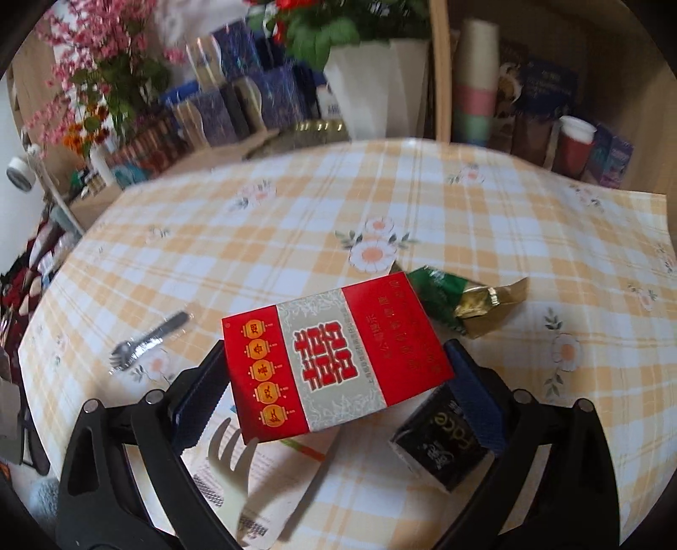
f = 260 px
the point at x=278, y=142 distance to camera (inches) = 19.7
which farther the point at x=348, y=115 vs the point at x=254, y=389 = point at x=348, y=115
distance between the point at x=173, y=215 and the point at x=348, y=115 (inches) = 12.0
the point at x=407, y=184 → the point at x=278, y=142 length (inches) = 13.9
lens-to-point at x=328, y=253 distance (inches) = 8.8
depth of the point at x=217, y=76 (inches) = 18.2
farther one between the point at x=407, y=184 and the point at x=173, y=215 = point at x=173, y=215
